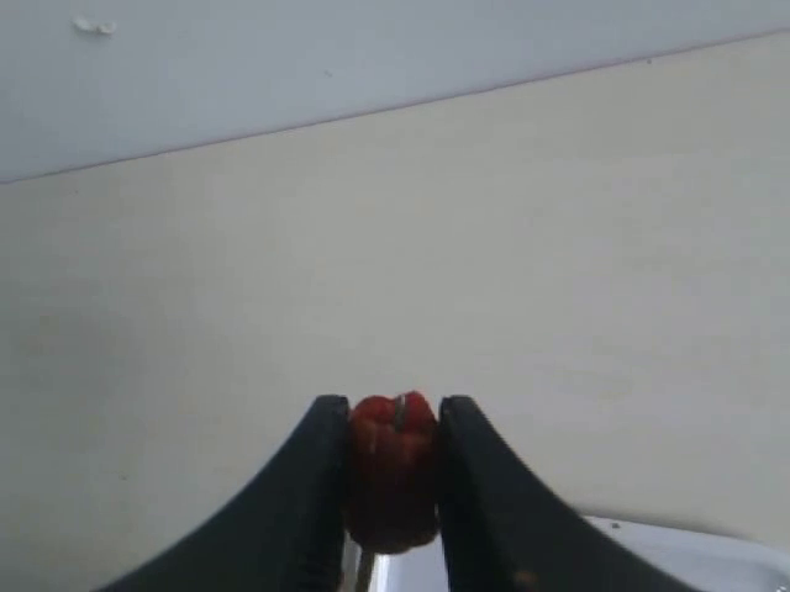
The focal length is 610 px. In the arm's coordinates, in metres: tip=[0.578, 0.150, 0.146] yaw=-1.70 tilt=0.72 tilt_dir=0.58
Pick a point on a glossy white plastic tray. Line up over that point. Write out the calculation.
Glossy white plastic tray: pixel (717, 564)
Spot straight below the gripper: (390, 433)
Error right in the image ≈ 0.050 m
Error up in the image ≈ -0.057 m
Image right, in the arm's axes = (cos(yaw), sin(yaw)) = (cos(-1.70), sin(-1.70)) = (-0.129, -0.992)
Image up, in the arm's axes = (-sin(yaw), cos(yaw)) = (0.992, -0.129)
Move = error right * image right + error up * image up = 0.050 * (-0.129, -0.992) + (-0.057) * (0.992, -0.129) = (-0.063, -0.042) m
Goal = tip + move = (0.578, 0.150) + (-0.063, -0.042) = (0.515, 0.108) m
Distance to move = sqrt((-0.063)^2 + (-0.042)^2) = 0.076 m
Lined up before the move (within 0.02 m)? 0.076 >= 0.02, so no
